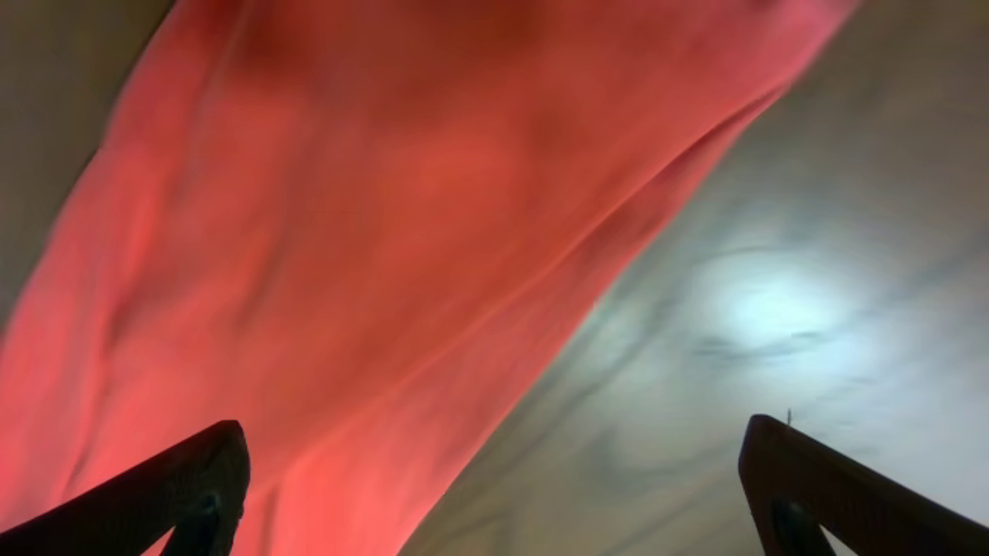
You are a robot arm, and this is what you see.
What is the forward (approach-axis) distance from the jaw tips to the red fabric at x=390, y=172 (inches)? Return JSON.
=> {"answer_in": 3.9}
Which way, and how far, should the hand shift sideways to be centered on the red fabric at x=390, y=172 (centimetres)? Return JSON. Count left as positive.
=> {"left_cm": 3.5}
